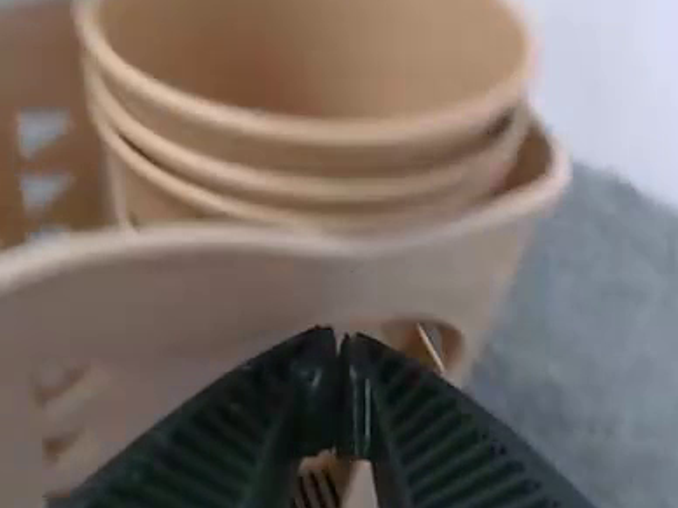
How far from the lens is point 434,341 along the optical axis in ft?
0.569

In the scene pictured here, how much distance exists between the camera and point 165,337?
137 mm

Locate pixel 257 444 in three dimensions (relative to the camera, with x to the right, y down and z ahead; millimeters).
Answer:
(-10, 24, 103)

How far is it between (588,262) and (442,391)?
0.296m

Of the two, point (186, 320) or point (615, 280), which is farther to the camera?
point (615, 280)

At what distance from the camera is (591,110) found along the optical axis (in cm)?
44.4

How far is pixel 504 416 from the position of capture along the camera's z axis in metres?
0.311

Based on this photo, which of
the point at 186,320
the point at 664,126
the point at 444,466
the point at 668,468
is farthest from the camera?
the point at 664,126

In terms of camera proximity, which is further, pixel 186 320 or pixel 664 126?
pixel 664 126

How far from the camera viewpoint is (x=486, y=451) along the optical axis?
10.2 centimetres

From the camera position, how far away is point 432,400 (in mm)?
115

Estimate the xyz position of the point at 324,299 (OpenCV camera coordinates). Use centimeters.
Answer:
(-0.3, 0.8, 14.1)

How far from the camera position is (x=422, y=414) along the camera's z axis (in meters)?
0.111

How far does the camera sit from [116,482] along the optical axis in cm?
9.4

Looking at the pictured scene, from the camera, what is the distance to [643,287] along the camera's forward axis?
38.6 centimetres

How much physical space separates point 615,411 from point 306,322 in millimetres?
221

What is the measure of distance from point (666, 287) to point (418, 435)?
32.0cm

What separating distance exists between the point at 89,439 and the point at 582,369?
0.240 metres

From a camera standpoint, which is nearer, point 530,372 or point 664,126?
point 530,372

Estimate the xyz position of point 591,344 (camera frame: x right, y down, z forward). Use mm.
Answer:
(111, 40, 350)

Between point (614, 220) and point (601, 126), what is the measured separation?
59 millimetres

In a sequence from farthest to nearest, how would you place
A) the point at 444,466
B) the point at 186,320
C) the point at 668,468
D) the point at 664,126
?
the point at 664,126 > the point at 668,468 > the point at 186,320 > the point at 444,466
